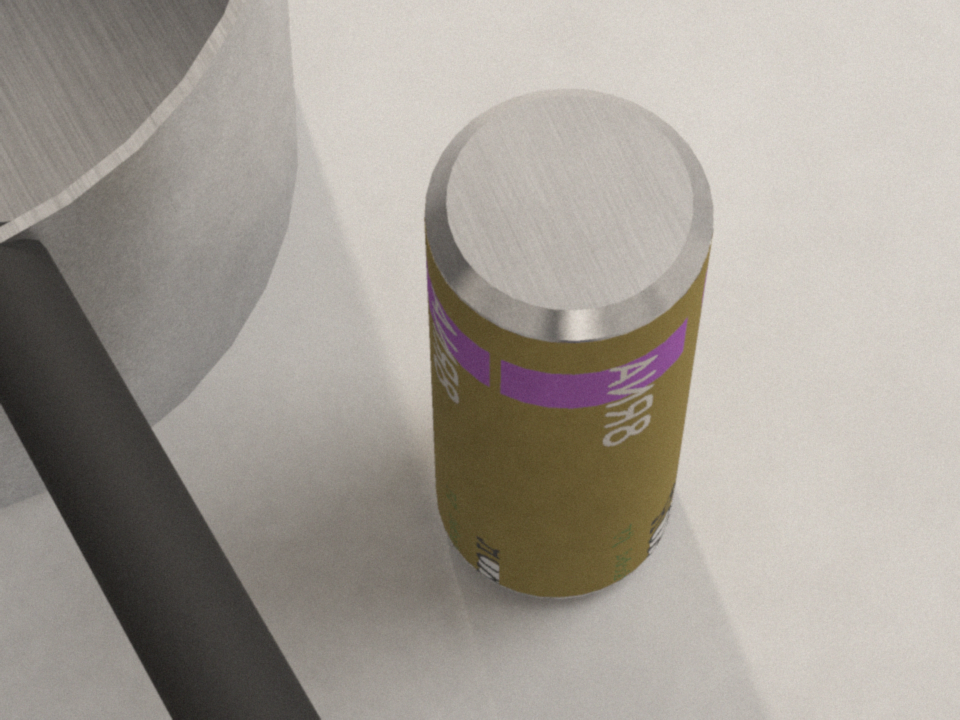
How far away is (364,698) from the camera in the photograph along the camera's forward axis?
1.980ft

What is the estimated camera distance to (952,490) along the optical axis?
24.60 inches

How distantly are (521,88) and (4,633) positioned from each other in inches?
7.14

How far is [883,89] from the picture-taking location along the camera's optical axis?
2.205 ft

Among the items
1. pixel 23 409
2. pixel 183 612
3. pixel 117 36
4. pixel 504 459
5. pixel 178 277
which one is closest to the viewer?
pixel 183 612

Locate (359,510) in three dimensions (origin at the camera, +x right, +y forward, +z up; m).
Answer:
(-0.027, 0.623, -0.034)

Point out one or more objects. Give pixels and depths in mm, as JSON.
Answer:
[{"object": "can", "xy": [562, 335], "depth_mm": 496}]

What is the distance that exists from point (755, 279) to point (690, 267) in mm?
150

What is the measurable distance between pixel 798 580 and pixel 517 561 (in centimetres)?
6.7

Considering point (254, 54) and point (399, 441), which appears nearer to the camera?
point (254, 54)

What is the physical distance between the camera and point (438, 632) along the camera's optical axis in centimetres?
61.0

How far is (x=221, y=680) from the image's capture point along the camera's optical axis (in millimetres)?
463

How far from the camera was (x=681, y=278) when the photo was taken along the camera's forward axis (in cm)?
50.0

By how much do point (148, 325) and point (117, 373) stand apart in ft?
0.266

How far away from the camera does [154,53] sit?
2.206ft

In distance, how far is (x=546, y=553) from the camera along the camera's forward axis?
586 millimetres

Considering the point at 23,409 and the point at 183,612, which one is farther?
the point at 23,409

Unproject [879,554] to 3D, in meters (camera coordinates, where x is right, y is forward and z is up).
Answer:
(0.089, 0.618, -0.043)
